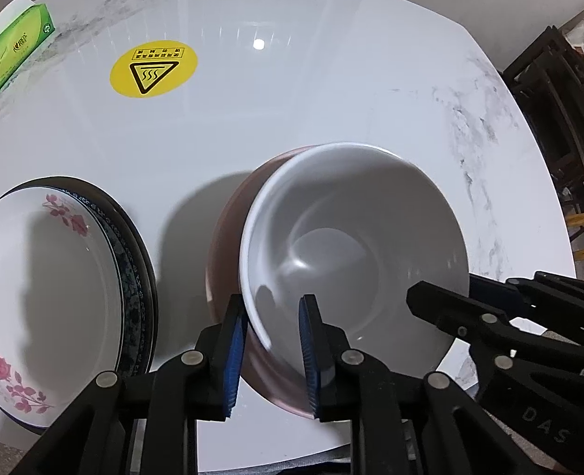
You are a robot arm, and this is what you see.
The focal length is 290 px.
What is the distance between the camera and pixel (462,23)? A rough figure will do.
42 in
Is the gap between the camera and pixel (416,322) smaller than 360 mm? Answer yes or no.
yes
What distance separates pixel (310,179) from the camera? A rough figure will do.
5 in
